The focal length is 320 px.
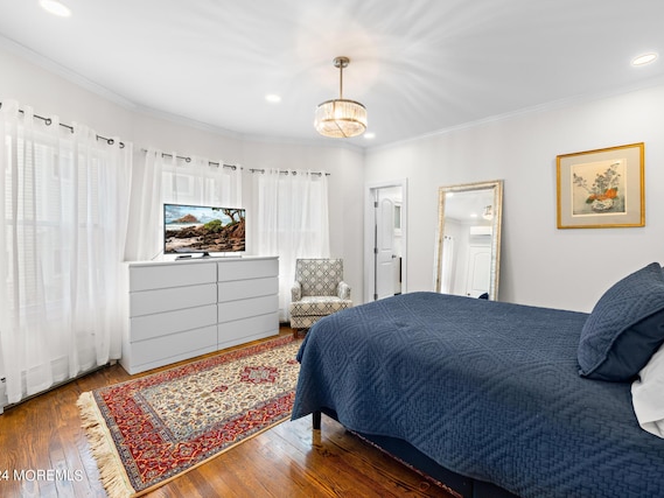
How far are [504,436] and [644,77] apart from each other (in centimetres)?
344

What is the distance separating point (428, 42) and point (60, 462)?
3511 mm

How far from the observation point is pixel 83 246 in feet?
9.44

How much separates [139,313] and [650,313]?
139 inches

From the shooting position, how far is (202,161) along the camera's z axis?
13.2ft

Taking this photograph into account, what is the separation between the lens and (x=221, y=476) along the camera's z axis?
1.72m

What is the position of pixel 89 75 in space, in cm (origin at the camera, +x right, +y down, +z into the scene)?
(-214, -154, 289)

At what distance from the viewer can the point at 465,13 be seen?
1.99 meters

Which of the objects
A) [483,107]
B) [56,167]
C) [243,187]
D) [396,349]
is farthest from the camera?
[243,187]

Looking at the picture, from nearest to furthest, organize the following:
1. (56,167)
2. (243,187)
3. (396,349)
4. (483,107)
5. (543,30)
(396,349) < (543,30) < (56,167) < (483,107) < (243,187)

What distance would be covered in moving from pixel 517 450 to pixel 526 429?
0.09 m

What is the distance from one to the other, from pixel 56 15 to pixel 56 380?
2.73 metres

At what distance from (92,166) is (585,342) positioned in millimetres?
3762

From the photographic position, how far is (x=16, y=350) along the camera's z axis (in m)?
2.38

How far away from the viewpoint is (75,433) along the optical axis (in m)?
2.10

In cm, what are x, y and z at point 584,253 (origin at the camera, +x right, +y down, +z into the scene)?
(255, 5, 317)

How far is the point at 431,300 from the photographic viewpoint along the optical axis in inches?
102

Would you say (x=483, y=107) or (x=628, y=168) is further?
(x=483, y=107)

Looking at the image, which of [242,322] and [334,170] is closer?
[242,322]

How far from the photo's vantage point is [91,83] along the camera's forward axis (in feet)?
9.83

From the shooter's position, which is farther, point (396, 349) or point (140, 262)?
point (140, 262)

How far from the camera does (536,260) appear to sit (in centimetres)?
347

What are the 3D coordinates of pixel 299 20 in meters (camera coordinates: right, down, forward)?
(-0.21, -1.49, 2.09)
